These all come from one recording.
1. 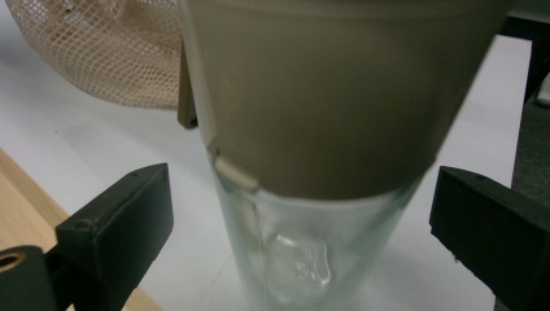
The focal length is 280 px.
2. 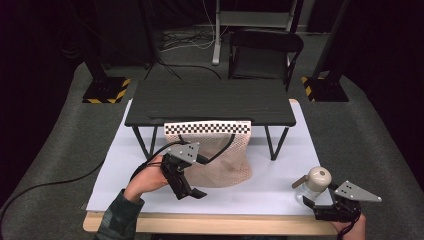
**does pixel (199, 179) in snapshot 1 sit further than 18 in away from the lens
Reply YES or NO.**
NO

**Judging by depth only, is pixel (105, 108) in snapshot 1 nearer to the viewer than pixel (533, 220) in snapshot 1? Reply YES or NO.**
NO

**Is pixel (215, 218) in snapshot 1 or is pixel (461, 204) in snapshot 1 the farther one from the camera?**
pixel (215, 218) in snapshot 1

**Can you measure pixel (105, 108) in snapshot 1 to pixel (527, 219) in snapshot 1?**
12.1 in

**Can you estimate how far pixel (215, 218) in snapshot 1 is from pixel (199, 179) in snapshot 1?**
1.5 in

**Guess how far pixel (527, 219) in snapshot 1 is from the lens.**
2.4 in

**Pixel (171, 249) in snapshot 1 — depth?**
6.7 in

